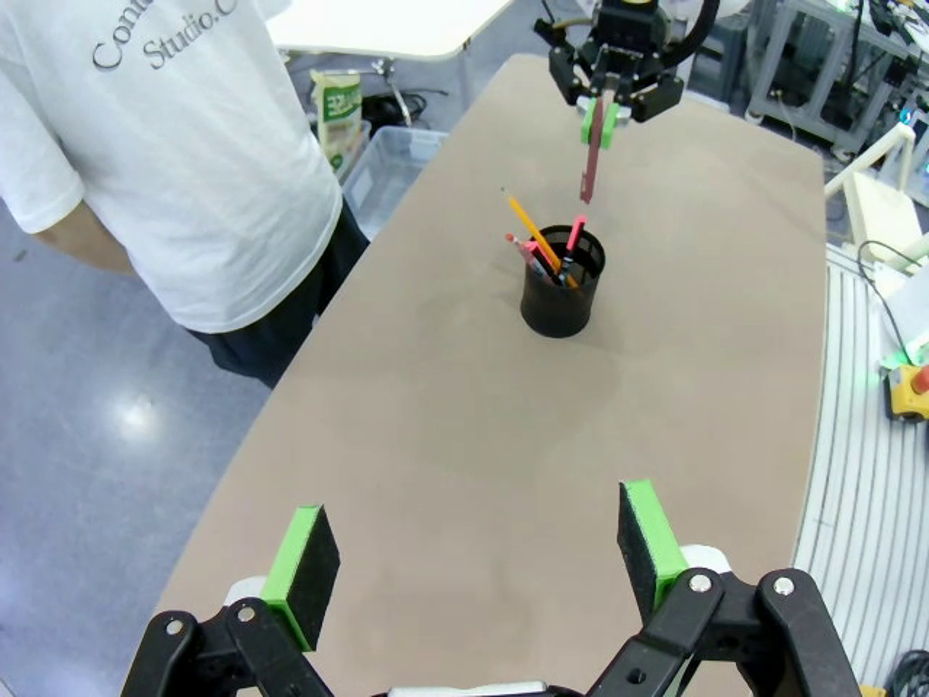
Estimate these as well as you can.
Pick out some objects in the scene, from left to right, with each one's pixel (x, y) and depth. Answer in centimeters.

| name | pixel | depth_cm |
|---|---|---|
| green and white bag | [337, 98] | 171.2 |
| clear plastic bin | [382, 176] | 196.7 |
| white table | [412, 29] | 93.9 |
| pink pen | [527, 250] | 50.8 |
| black mesh pen holder | [553, 308] | 54.7 |
| white table | [864, 536] | 57.8 |
| white chair | [877, 211] | 95.1 |

